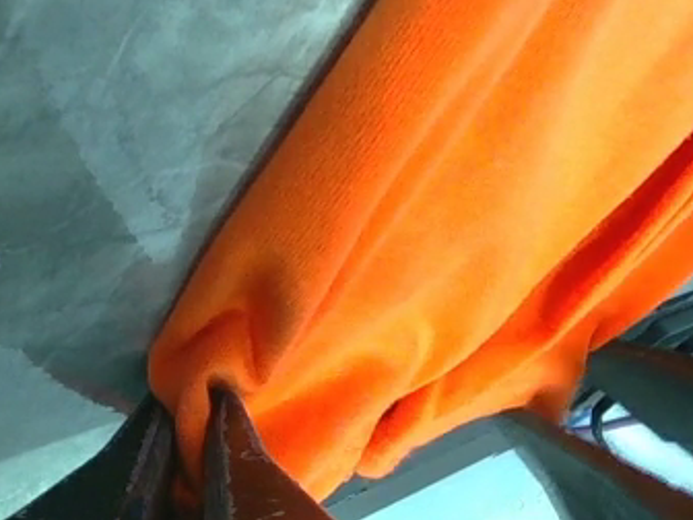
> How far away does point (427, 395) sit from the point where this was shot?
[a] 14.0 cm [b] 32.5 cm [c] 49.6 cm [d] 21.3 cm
[d]
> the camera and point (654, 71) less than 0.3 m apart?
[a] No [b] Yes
[b]
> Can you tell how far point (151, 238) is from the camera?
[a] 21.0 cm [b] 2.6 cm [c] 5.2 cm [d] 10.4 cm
[d]
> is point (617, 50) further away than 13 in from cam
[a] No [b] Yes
[a]
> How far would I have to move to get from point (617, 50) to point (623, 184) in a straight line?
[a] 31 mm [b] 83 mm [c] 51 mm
[c]
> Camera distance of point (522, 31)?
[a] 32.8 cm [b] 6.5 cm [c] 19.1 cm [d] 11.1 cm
[d]
